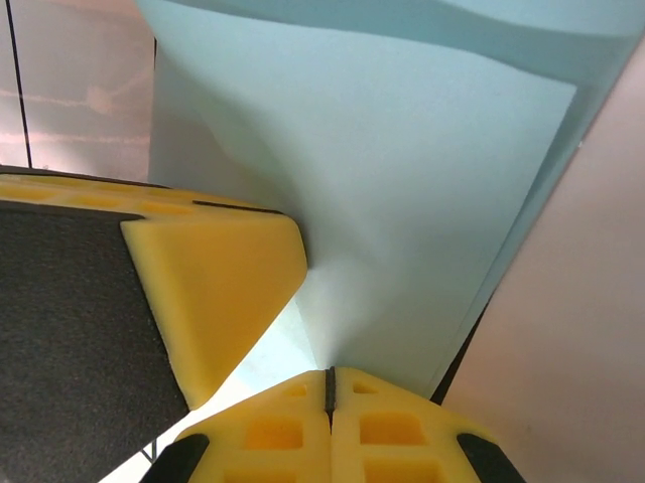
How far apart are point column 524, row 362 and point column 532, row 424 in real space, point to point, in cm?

1.2 cm.

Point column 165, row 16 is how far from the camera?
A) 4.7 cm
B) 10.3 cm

B) 10.3 cm

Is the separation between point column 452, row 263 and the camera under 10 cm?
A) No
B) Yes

B) Yes

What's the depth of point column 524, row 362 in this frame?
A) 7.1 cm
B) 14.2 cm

A) 7.1 cm

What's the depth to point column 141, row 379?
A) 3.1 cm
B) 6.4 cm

B) 6.4 cm

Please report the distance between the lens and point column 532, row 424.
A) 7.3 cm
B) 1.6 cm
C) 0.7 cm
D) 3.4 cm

A) 7.3 cm

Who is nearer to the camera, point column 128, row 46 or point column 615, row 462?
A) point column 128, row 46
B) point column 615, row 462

B) point column 615, row 462

